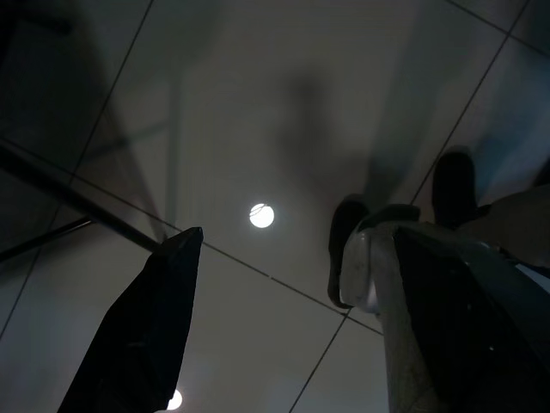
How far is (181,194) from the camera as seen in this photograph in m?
0.625

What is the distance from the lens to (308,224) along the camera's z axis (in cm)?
62.6

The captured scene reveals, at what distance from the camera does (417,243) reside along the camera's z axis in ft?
0.305

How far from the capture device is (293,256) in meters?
0.634

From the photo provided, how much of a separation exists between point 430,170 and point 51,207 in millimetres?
683

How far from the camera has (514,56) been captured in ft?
1.900

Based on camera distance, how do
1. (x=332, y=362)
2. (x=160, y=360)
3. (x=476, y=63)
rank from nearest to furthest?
(x=160, y=360) → (x=476, y=63) → (x=332, y=362)

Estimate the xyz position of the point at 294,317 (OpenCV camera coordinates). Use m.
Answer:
(0.030, 0.207, 0.648)

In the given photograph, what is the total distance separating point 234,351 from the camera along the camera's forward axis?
65.8 centimetres

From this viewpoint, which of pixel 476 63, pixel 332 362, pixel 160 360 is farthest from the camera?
pixel 332 362

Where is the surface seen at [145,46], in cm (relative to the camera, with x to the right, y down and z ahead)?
(-22.6, -27.2, 59.7)

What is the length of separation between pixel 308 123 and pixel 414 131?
0.183 m

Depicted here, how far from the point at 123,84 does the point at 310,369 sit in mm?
616

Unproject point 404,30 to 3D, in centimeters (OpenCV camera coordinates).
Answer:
(20.9, -29.0, 57.7)

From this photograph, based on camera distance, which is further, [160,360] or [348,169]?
[348,169]

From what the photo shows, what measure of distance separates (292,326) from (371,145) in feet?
1.169

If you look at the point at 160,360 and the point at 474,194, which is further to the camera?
the point at 474,194

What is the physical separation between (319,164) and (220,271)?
0.860ft

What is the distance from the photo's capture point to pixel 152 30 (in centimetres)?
59.4

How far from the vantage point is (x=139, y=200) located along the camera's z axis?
0.628 meters

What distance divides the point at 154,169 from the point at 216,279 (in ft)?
0.744

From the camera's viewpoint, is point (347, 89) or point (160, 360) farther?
point (347, 89)

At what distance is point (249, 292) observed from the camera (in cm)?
64.4
